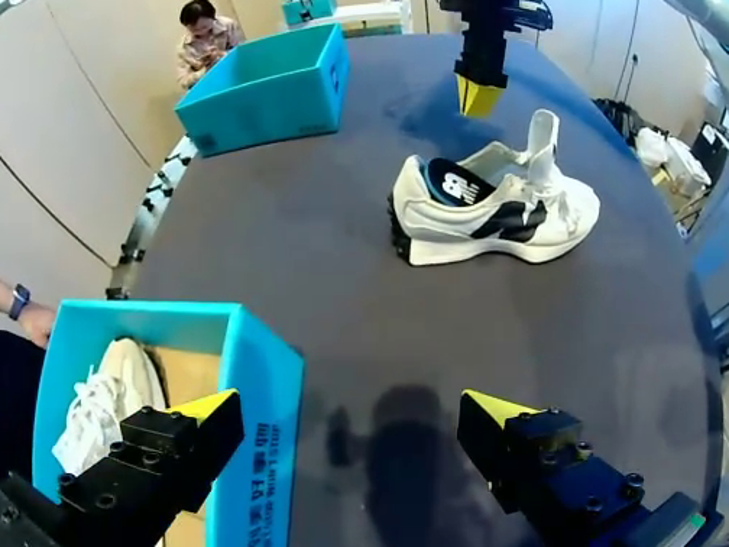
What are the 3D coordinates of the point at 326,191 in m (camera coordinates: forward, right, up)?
(0.447, -0.057, 0.123)

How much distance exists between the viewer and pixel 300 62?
2.278 feet

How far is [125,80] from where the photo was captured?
4.104 feet

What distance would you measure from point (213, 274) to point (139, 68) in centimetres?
216.6

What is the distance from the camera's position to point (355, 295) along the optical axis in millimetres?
354

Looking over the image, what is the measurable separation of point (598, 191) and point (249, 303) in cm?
56.4

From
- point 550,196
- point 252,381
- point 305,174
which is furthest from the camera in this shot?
point 305,174

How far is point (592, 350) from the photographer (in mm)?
276

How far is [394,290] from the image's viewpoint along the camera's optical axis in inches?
13.81

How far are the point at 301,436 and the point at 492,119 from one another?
603 mm

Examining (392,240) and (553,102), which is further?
(553,102)

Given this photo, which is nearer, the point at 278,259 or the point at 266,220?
the point at 278,259

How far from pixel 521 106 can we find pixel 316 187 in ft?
1.561

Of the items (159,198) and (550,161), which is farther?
(159,198)

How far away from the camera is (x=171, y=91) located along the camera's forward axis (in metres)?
1.723

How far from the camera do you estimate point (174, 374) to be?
0.313 metres

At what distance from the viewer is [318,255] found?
38.9cm

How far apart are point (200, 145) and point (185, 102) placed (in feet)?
0.339

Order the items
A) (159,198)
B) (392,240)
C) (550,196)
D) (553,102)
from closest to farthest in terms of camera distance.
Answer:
1. (550,196)
2. (392,240)
3. (553,102)
4. (159,198)

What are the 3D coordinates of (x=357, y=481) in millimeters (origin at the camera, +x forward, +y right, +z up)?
(250, -5, -203)

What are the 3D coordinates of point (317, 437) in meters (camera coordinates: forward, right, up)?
(0.278, -0.047, -0.167)

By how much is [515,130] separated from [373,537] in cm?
64.6

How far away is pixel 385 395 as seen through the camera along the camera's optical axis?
0.958ft
